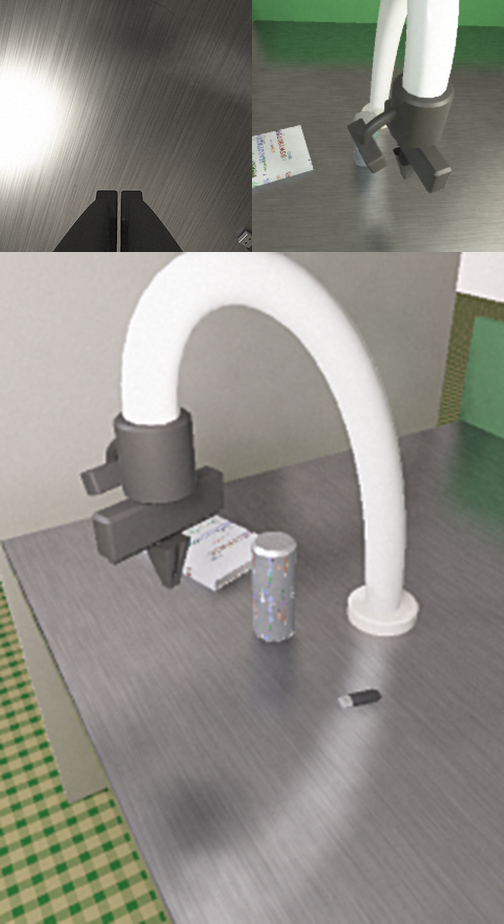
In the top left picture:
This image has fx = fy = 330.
the spot at 217,52 depth from viewpoint - 9.5 in.
the spot at 90,76 depth value - 9.8 in.
the spot at 50,192 depth from viewpoint - 11.4 in.
more distant: the spot at 8,194 or the spot at 220,20 - The spot at 8,194.
dist the spot at 90,76 to the spot at 8,194 - 5.2 in.
